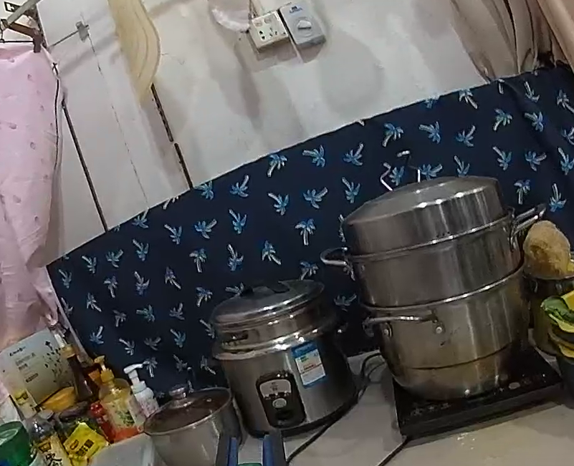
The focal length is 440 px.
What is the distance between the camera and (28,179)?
105.0 centimetres

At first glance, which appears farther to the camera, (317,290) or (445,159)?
(445,159)

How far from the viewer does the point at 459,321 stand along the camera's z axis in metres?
0.589

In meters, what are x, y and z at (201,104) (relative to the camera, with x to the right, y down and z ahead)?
(-0.215, -0.343, 1.121)

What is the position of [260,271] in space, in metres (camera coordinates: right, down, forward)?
(-0.061, 0.089, 1.021)

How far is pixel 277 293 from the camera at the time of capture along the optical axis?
80.2cm

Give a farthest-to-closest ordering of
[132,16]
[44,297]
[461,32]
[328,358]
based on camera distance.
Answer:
1. [44,297]
2. [461,32]
3. [132,16]
4. [328,358]

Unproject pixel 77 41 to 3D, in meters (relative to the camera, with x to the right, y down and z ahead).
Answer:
(-0.596, -0.615, 1.148)

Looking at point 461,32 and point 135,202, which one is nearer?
point 461,32

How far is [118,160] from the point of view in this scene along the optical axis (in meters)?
1.166

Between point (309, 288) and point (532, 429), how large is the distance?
1.505 ft

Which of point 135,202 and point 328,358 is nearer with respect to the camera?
point 328,358

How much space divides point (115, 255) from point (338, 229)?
56.1 centimetres

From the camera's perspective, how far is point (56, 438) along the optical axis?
79.7cm

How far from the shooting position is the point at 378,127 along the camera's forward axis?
37.19 inches

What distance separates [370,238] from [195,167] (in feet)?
2.061

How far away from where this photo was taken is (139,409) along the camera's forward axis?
36.95 inches

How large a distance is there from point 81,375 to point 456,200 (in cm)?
90.7

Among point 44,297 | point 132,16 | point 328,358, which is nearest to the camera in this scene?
point 328,358

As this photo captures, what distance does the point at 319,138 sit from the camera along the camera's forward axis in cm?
97.0

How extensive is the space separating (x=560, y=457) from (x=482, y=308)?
23.8cm

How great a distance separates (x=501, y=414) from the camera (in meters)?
0.606

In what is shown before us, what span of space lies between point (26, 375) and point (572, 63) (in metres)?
1.459
